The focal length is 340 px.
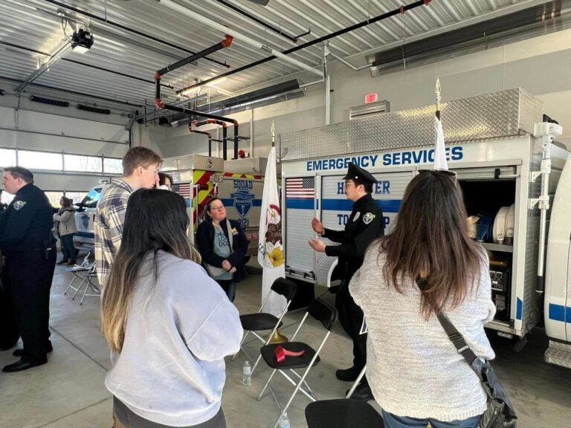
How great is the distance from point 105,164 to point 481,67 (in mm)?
10092

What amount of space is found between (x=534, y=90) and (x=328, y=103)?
3392 millimetres

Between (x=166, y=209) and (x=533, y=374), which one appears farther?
(x=533, y=374)

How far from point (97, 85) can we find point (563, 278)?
9971mm

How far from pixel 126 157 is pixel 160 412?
5.46ft

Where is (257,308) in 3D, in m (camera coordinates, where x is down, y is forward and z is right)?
(1.40, 5.02, -0.41)

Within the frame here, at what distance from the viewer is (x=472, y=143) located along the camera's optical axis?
2.99 meters

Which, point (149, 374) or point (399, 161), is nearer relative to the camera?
point (149, 374)

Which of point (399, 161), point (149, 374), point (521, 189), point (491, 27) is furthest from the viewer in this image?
point (491, 27)

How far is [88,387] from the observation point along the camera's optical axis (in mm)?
2945

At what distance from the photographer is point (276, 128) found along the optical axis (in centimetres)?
812

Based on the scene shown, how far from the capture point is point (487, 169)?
2924 mm

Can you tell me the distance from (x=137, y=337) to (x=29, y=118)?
10517mm

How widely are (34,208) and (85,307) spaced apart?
8.53 feet

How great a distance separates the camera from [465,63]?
5.29 m

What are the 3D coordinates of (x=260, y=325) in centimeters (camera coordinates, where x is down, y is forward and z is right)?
(100, 304, -22)

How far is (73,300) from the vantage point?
547 centimetres

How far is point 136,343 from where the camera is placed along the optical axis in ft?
3.51

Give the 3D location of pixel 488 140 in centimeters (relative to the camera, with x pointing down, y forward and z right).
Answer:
(-63, 289, 172)

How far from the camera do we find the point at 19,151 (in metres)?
8.79

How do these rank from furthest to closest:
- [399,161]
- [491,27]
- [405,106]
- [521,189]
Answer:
[405,106] > [491,27] > [399,161] > [521,189]

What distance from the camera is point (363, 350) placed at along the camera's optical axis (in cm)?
279

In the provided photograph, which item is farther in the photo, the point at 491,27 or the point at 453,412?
the point at 491,27
